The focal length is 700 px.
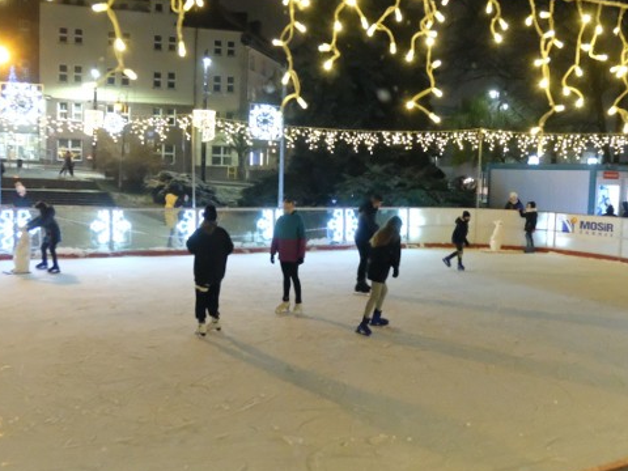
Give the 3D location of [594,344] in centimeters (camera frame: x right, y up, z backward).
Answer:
(331, -129, -816)

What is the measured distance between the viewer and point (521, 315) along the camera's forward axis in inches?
382

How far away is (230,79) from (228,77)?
191 millimetres

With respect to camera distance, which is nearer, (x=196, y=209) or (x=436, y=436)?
(x=436, y=436)

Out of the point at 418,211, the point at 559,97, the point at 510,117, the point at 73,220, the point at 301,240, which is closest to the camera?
the point at 301,240

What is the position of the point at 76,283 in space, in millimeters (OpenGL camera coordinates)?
(-3882, -773, -11758)

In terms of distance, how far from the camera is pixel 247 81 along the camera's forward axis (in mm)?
43172

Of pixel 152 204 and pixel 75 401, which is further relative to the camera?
pixel 152 204

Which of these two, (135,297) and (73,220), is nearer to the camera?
(135,297)

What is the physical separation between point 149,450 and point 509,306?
680 cm

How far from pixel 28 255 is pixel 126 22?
30.0 metres

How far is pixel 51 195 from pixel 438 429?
23.8m

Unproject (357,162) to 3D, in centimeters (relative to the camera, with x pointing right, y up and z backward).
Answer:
(179, 295, -2823)

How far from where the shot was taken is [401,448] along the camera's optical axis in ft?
16.2

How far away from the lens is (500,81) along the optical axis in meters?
26.8

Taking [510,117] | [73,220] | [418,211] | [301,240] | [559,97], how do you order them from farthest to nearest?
[510,117], [559,97], [418,211], [73,220], [301,240]

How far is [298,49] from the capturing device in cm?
3076

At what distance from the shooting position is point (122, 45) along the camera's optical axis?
23.0 ft

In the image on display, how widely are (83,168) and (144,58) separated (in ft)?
23.0

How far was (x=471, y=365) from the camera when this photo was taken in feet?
23.3

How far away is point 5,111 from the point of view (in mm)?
19563

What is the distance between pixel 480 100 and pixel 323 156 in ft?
38.9

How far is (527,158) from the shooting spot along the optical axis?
3268cm
